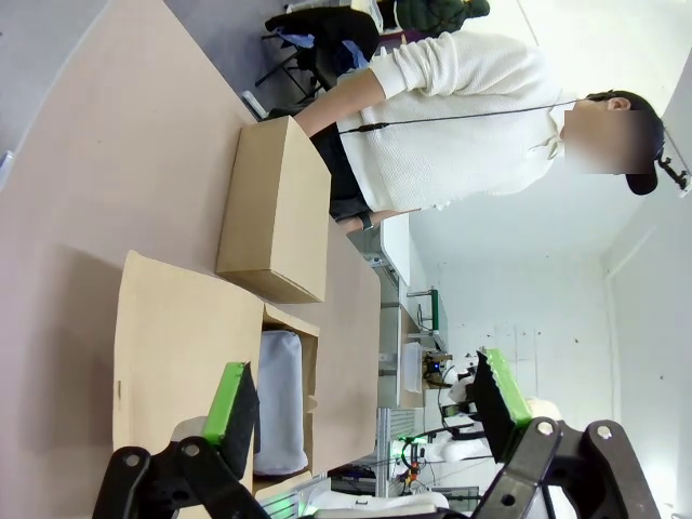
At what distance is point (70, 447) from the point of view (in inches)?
11.30

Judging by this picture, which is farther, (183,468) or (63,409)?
(63,409)

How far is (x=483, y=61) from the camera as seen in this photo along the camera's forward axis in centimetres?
74.9

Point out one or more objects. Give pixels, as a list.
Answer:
- lid (174, 369)

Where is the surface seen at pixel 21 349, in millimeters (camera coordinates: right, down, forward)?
(-276, 71, 258)

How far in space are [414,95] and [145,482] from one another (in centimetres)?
90.5

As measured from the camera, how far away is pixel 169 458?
91 millimetres

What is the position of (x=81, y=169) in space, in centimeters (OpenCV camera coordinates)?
(-27.7, -10.7, 35.3)

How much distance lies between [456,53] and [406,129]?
0.711 feet

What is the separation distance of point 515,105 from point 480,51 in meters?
0.146

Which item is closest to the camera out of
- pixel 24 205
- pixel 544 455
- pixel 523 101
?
pixel 544 455

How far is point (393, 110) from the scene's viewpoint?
0.858 m

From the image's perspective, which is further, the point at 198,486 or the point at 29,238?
the point at 29,238

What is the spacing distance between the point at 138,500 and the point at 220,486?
0.90 inches

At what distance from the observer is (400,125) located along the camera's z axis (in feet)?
2.848

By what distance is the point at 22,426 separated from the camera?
240 mm

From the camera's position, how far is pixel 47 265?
301mm

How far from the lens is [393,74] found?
2.604 ft
